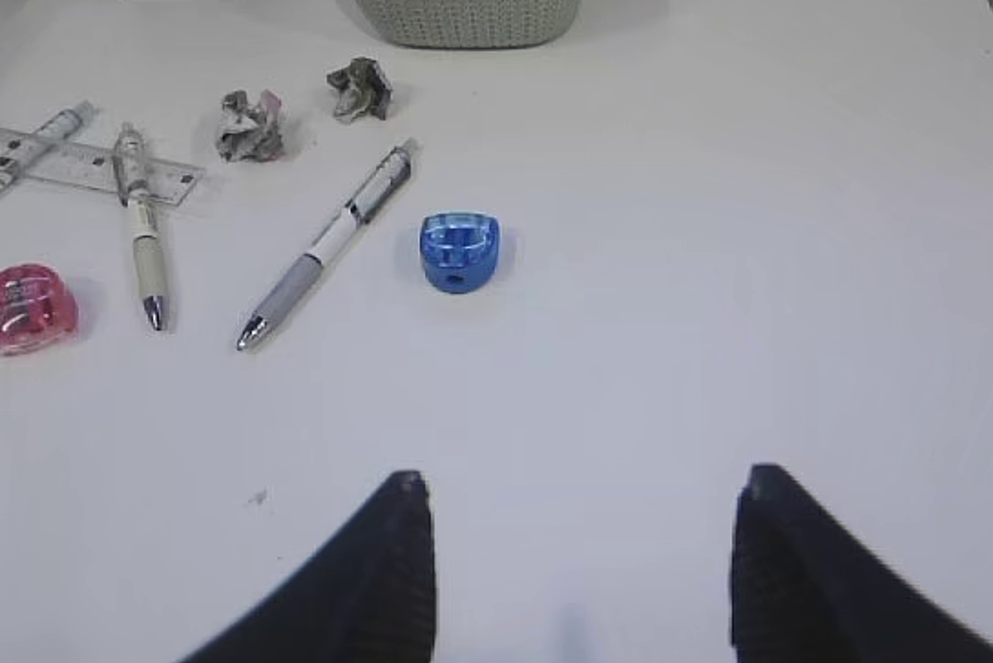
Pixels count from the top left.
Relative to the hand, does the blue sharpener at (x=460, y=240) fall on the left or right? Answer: left
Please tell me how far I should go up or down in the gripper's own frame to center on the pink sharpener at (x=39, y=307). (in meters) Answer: down by 0.093 meters
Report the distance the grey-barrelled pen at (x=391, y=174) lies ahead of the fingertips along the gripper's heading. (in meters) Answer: 0.352 meters
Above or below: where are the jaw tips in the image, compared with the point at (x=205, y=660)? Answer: above
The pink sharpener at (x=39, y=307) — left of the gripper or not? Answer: yes
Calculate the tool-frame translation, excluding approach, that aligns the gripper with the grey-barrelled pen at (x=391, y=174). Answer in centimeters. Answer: left by 9.0 centimeters, then down by 5.7 centimeters
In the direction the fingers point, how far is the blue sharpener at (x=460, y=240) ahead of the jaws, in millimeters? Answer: 303 millimeters
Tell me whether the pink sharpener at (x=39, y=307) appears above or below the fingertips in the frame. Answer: above
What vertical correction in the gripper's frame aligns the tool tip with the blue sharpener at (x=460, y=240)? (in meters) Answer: down by 0.075 meters
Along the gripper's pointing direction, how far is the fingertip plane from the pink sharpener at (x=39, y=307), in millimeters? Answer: 270 millimeters
